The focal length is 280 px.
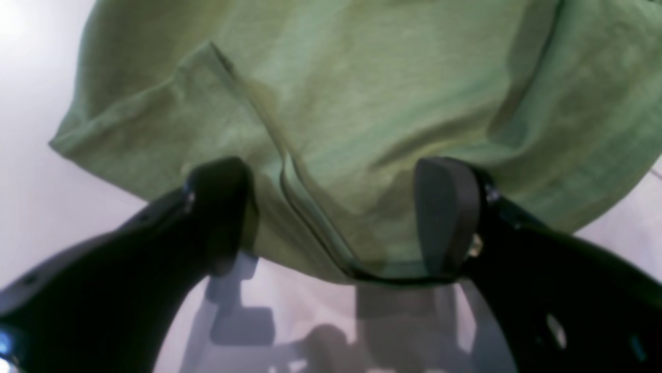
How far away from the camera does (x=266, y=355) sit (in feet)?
0.352

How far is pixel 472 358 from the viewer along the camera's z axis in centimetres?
10.5

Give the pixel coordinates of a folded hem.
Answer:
(310,218)
